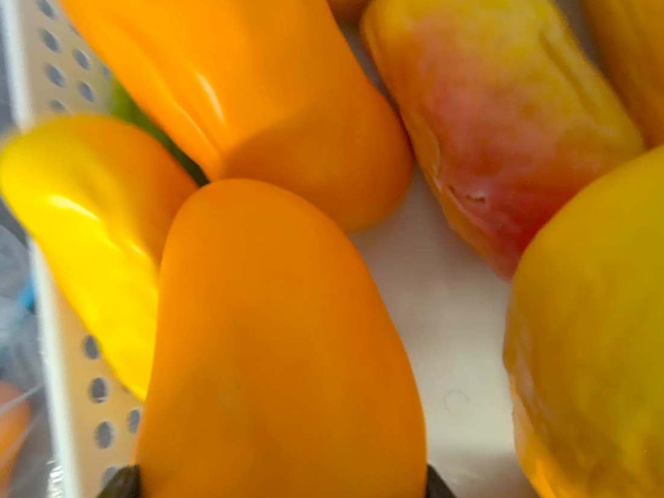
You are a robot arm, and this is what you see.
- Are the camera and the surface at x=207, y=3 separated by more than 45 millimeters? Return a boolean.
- True
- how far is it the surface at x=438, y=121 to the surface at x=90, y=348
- About 136 millimeters, straight-line.
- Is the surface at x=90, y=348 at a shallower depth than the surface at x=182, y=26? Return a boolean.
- False
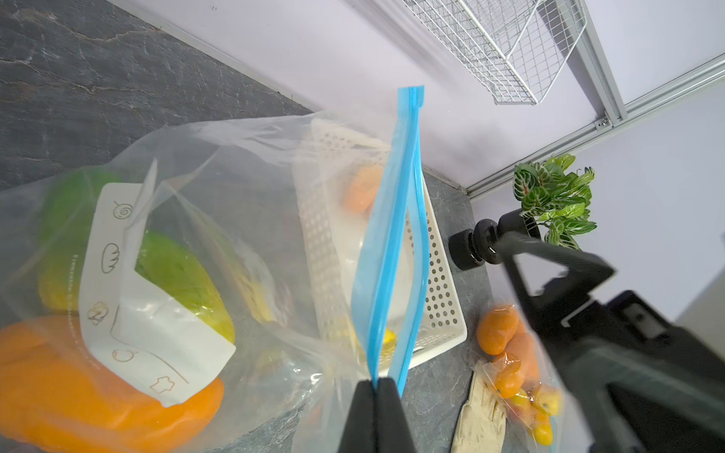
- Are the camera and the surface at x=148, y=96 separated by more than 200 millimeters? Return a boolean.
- True
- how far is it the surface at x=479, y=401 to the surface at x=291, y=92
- About 673 millimeters, straight-line.
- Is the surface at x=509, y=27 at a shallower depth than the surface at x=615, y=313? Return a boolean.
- False
